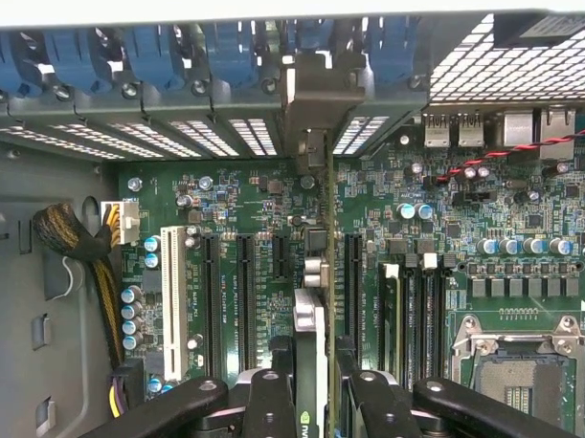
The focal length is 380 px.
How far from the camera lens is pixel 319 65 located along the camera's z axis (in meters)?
0.105

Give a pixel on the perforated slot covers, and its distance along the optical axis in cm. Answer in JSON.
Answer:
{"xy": [213, 136], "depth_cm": 14.9}

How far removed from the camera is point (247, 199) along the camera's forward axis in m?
0.218

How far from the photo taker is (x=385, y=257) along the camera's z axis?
0.217 metres

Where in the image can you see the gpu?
[310, 334]

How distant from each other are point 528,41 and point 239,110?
75mm

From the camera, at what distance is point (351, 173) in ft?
0.711

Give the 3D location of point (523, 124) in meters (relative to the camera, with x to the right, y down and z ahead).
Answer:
(0.114, -0.047, 0.186)

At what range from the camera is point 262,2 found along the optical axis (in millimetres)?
67

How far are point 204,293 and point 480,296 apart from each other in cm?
15.9

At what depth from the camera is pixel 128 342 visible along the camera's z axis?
0.216 m

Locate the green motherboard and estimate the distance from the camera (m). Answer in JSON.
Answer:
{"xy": [461, 229], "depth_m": 0.216}

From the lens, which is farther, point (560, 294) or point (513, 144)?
point (560, 294)

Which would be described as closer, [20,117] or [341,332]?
[20,117]

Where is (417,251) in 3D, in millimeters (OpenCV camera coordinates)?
(70, 18, 213)

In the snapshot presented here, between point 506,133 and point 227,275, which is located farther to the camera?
point 227,275

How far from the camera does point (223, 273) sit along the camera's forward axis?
0.717 feet

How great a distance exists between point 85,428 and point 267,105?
0.194 m

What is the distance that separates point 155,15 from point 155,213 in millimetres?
165

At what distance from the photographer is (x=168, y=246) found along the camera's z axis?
0.678 feet
